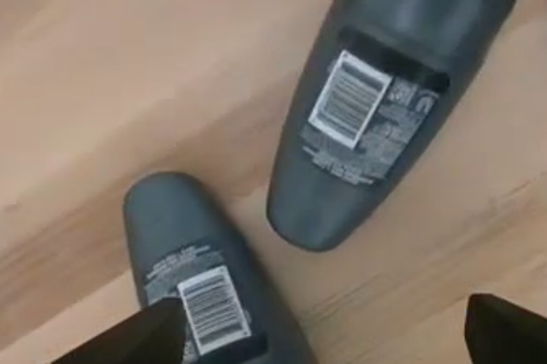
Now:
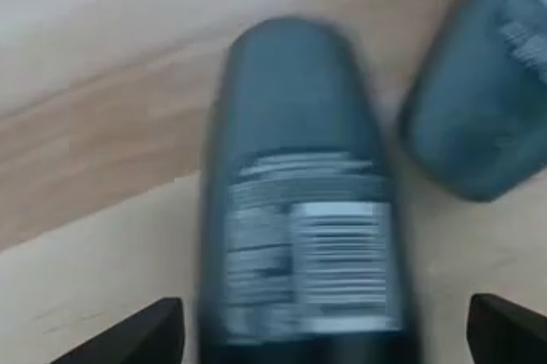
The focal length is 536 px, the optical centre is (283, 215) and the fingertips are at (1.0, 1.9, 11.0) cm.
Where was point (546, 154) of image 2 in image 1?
[351, 215]
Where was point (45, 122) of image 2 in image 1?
[57, 239]
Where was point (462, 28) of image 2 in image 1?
[286, 148]
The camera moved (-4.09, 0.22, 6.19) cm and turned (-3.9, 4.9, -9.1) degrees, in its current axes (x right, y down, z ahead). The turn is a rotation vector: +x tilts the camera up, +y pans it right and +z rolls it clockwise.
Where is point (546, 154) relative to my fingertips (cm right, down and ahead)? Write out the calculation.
Same point in image 1: (351, 215)
Lens distortion: small
With the camera's turn undone = (351, 215) rotated by (3.9, -4.9, 9.1) degrees = (307, 186)
Shift in x = 307 − 546 = -239 px
Pixels from centre = 307 − 283 = 24 px
Depth = (focal length × move right − pixels from centre × move ahead) ÷ shift = (536 × (-4.09) − 24 × 6.19) ÷ (-239) = (-2192.24 − 148.56) ÷ (-239) = -2340.8 ÷ (-239) = 9.8 cm
Right of the camera = (x − centre x) × depth ÷ focal length = (546 − 283) × 9.8 ÷ 536 = 4.8 cm
Down from the camera = (y − centre y) × depth ÷ focal length = (154 − 215) × 9.8 ÷ 536 = -1.1 cm
From the fingertips = (right, down, depth) − fingertips = (4.8, -1.1, 9.8) − (1.0, 1.9, 11.0) = (3.8, -3.0, -1.2) cm
Between the fingers? no
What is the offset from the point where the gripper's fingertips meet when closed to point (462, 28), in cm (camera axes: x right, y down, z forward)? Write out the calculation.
Same point in image 1: (286, 148)
Lens distortion: small
With the camera's turn undone = (286, 148) rotated by (3.9, -4.9, 9.1) degrees = (254, 108)
Shift in x = 254 − 462 = -208 px
Pixels from centre = 254 − 283 = -29 px
Depth = (focal length × move right − pixels from centre × move ahead) ÷ shift = (536 × (-4.09) − (-29) × 6.19) ÷ (-208) = (-2192.24 − (-179.51)) ÷ (-208) = -2012.73 ÷ (-208) = 9.7 cm
Right of the camera = (x − centre x) × depth ÷ focal length = (462 − 283) × 9.7 ÷ 536 = 3.2 cm
Down from the camera = (y − centre y) × depth ÷ focal length = (28 − 215) × 9.7 ÷ 536 = -3.4 cm
From the fingertips = (right, down, depth) − fingertips = (3.2, -3.4, 9.7) − (1.0, 1.9, 11.0) = (2.2, -5.3, -1.3) cm
Between the fingers? no
